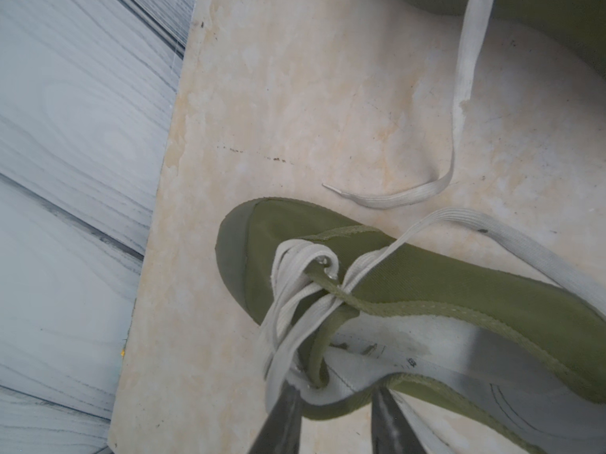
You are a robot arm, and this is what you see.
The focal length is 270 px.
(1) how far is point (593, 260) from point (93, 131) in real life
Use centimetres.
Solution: 39.4cm
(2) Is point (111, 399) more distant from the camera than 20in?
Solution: no
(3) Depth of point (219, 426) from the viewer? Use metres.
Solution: 0.265m
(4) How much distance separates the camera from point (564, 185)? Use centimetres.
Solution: 13.8cm
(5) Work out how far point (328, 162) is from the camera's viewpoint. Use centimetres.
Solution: 21.1cm
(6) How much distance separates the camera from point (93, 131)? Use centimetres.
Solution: 27.3cm
